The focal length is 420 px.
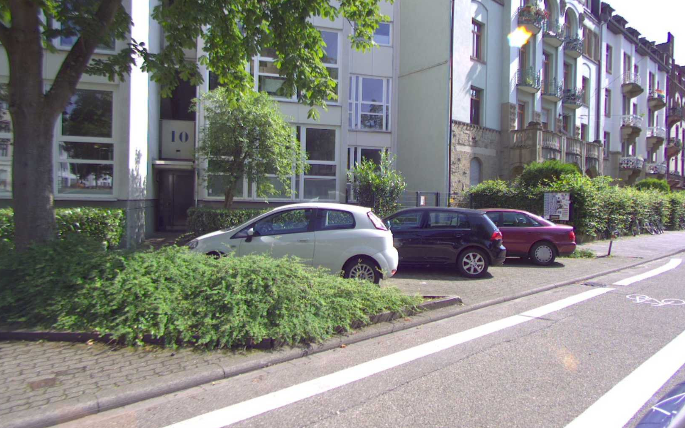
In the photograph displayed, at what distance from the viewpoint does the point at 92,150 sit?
60.6 ft

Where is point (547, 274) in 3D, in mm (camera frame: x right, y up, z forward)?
(4442, -1270, 9337)

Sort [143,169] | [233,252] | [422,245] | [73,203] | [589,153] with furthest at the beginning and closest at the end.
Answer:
[589,153], [143,169], [73,203], [422,245], [233,252]

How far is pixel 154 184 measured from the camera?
48.6ft

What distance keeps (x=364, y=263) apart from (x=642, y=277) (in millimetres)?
6679

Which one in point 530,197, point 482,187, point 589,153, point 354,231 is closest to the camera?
point 354,231

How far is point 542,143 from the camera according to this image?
22776mm

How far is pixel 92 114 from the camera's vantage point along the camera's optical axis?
15.0 m

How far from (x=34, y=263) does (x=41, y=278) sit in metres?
0.25

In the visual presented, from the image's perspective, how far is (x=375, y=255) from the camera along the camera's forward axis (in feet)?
23.1

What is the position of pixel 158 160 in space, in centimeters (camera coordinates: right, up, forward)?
(-704, 197, 1576)

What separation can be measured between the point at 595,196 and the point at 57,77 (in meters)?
17.4

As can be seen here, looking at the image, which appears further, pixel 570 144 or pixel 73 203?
pixel 570 144

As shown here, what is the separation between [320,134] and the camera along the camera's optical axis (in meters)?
19.3

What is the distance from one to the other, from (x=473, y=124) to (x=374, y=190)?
9294 millimetres

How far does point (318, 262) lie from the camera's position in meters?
7.10

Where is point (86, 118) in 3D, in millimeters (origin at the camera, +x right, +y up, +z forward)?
(-10016, 3579, 15955)

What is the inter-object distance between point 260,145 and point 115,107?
4370 millimetres

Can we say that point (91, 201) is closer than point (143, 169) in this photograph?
Yes

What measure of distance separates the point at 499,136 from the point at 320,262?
19.6m

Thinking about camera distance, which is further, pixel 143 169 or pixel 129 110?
pixel 143 169

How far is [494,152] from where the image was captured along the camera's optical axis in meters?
23.4

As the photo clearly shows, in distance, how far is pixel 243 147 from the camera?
11.5 metres
